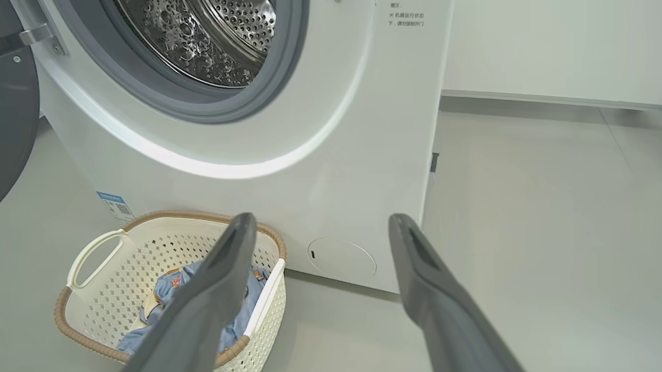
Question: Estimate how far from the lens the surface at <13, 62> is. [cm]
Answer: Its depth is about 40.0 centimeters.

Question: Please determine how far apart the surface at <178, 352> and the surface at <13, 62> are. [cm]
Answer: Looks like 52.4 centimeters.

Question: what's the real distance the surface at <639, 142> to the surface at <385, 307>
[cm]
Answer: About 80.1 centimeters, straight-line.

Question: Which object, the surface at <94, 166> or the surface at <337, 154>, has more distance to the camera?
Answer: The surface at <94, 166>, I'd say.

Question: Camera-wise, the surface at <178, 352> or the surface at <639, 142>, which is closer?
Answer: Looks like the surface at <178, 352>.

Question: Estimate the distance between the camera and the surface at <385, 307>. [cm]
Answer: The surface at <385, 307> sits about 55.4 centimeters away.

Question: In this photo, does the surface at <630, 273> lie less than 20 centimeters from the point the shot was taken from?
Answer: No.

